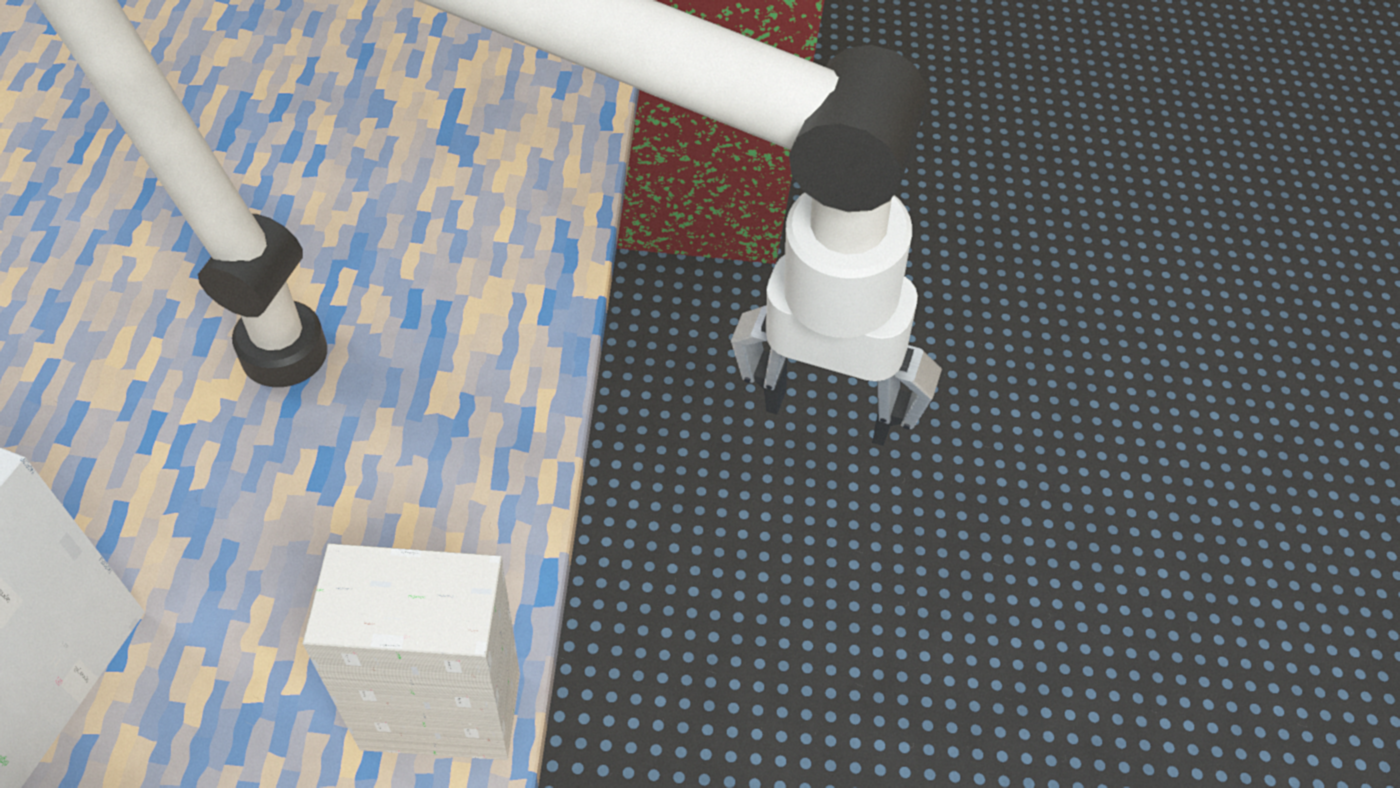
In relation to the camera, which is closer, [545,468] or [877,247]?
[877,247]

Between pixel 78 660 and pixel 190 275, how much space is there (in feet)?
1.19

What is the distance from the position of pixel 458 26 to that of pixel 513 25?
706 mm

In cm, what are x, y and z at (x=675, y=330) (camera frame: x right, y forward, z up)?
(-3.8, 183.3, 9.9)

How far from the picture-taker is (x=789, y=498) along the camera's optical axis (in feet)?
5.50

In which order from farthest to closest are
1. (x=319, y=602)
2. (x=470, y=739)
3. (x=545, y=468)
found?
(x=545, y=468)
(x=470, y=739)
(x=319, y=602)

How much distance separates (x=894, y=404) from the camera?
0.74m

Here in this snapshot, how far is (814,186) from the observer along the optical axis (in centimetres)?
54.9

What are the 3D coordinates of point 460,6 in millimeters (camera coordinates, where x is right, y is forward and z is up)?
(-113, 558, 184)

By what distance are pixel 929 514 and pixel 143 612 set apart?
111.1cm

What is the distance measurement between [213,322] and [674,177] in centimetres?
91.5

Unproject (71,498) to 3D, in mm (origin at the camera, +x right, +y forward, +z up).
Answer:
(-469, 880, -78)

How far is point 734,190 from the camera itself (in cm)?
178.8

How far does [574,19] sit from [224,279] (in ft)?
1.39

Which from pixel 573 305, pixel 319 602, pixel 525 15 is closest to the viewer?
pixel 525 15

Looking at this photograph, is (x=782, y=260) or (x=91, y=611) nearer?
(x=782, y=260)

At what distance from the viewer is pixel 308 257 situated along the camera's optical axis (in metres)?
1.03

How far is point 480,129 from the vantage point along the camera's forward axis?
3.703ft

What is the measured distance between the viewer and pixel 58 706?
0.77 metres

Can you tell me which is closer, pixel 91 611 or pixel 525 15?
pixel 525 15

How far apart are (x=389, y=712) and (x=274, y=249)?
0.35 metres

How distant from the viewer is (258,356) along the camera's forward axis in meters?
0.92

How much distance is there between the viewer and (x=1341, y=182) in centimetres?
212.6
